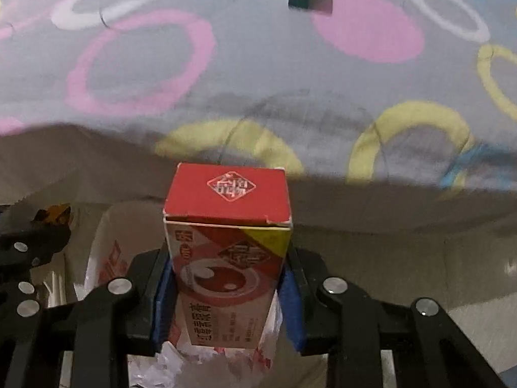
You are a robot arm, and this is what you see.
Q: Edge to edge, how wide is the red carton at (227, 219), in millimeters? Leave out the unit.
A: 32
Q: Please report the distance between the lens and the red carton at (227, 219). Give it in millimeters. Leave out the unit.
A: 76
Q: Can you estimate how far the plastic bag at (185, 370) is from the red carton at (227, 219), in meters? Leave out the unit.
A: 0.300
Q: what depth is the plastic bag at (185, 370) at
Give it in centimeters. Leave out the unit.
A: 27.6
